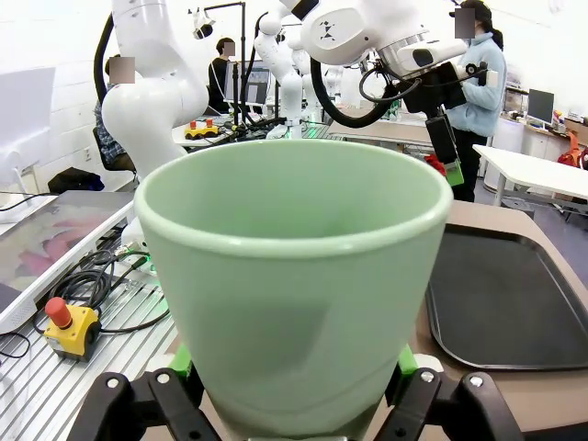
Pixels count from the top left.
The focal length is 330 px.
* **the point at <336, 304> vs the point at <116, 218> closest:** point at <336, 304>
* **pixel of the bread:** Bread not visible.
* **estimated depth of the tumbler @ <295, 276> (cm):** 5.6
